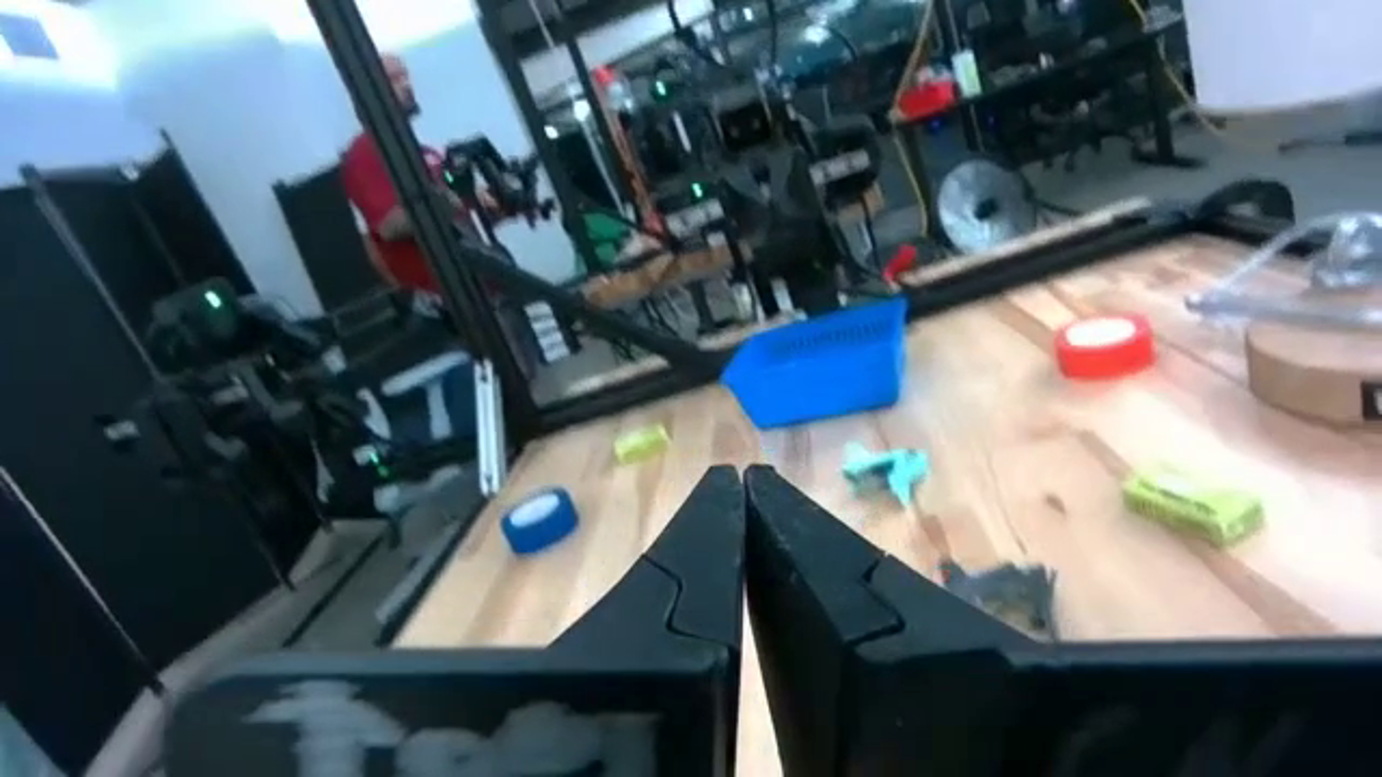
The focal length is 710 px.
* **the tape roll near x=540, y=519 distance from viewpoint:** 55.1 centimetres
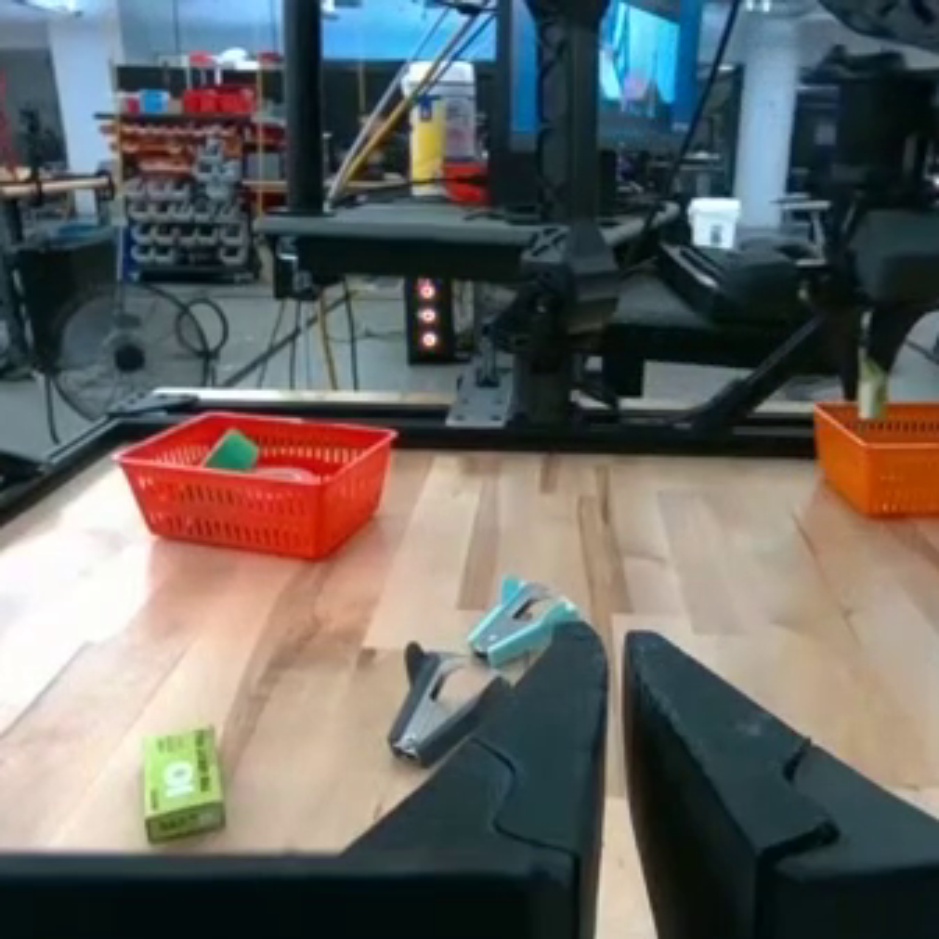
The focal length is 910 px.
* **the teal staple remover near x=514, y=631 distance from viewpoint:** 46.7 centimetres
